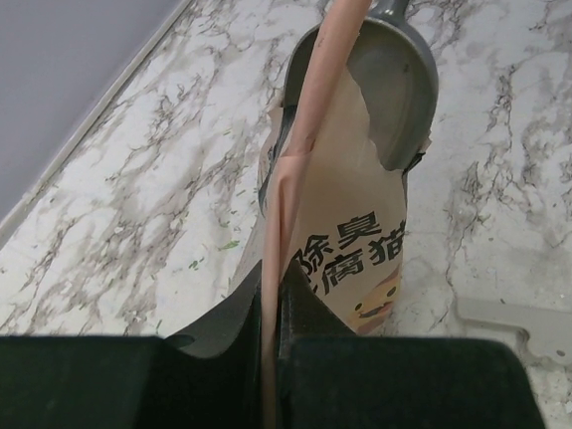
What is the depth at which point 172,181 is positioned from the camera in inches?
19.10

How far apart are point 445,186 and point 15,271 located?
0.510 m

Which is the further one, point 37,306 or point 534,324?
point 37,306

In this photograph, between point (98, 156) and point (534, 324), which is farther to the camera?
point (98, 156)

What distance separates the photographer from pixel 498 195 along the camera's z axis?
0.378 meters

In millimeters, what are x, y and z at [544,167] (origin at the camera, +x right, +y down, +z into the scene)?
(258, -47, 380)

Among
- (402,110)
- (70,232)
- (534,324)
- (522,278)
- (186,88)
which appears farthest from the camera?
(186,88)

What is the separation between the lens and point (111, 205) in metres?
0.490

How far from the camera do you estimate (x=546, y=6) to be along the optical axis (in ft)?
1.556

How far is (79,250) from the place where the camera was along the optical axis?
470 millimetres

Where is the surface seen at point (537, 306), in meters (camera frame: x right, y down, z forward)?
(0.216, 0.079, 0.326)

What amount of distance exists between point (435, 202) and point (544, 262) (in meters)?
0.110

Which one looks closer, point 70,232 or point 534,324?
point 534,324

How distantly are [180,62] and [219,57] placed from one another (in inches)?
2.48

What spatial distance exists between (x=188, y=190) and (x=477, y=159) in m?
0.327

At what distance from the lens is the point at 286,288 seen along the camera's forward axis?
11.0 centimetres

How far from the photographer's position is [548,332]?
0.303 m

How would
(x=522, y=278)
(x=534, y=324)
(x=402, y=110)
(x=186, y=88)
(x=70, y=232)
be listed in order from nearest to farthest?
(x=402, y=110) → (x=534, y=324) → (x=522, y=278) → (x=70, y=232) → (x=186, y=88)

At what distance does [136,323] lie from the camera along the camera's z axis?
407 millimetres

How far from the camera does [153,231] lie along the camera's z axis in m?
0.457

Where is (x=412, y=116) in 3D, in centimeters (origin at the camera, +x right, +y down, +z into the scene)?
(5.7, -4.4, 17.6)

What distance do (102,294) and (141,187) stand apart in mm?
137
